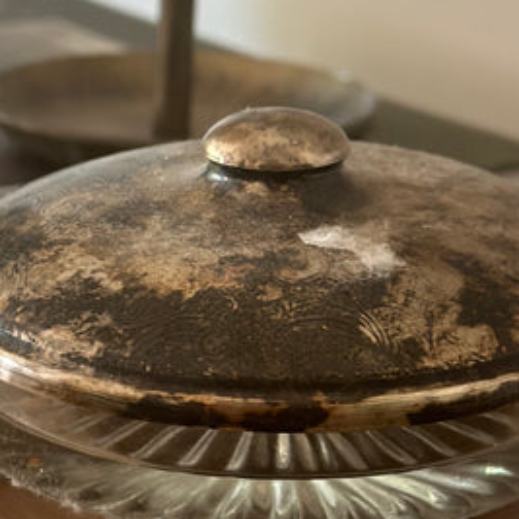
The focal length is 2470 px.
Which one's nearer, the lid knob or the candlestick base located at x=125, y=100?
The lid knob.

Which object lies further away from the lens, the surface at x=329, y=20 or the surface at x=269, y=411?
The surface at x=329, y=20.

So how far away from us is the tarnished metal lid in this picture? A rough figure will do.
489 millimeters.

